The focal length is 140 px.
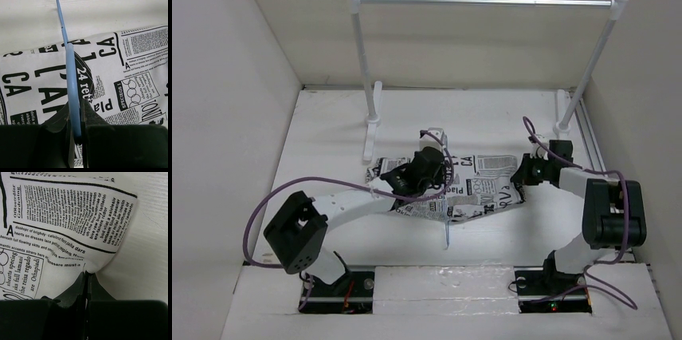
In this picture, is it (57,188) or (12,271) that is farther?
(12,271)

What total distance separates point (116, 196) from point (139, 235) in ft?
0.137

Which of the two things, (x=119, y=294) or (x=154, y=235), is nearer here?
(x=154, y=235)

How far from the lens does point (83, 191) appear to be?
13.0 centimetres

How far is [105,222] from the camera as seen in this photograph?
5.06 inches

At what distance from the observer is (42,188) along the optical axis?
149 millimetres

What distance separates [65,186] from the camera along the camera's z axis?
5.41 inches

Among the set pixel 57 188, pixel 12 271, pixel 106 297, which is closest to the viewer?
pixel 106 297

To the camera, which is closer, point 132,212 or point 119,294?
point 132,212

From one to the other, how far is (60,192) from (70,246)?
0.055 m

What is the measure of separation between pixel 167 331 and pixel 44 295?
0.161 meters

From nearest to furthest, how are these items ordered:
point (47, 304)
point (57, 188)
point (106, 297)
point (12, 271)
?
point (47, 304), point (106, 297), point (57, 188), point (12, 271)

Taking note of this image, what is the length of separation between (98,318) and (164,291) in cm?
12.0

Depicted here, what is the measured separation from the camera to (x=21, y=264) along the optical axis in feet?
0.579

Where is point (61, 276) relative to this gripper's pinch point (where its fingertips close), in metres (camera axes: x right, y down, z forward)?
(-0.030, 0.002, 0.008)

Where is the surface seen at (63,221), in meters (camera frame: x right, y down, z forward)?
(-0.022, -0.037, 0.149)

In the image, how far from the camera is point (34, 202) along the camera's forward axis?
6.20 inches

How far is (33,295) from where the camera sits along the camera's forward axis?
0.178 meters

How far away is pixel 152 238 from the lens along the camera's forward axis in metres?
0.122

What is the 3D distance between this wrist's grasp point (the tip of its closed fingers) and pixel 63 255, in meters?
0.034

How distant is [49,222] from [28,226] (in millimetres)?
29

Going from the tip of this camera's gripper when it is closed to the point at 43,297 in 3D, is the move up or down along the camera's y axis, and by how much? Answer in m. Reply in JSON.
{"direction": "down", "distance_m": 0.031}

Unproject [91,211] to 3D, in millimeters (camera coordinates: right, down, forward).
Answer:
(7, -42, 132)

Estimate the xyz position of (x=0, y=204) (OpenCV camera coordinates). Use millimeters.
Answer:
(-102, -63, 176)

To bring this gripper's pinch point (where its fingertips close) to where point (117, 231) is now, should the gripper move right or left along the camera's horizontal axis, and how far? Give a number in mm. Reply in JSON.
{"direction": "right", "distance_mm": 26}

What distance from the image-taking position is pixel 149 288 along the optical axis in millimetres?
130

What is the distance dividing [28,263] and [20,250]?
0.71 inches
